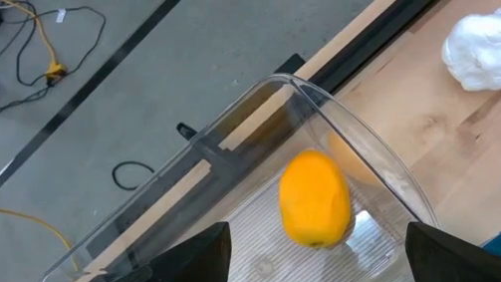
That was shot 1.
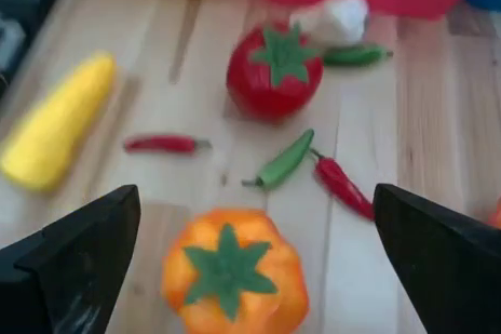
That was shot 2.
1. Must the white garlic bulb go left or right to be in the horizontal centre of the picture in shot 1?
left
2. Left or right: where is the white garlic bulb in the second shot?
right
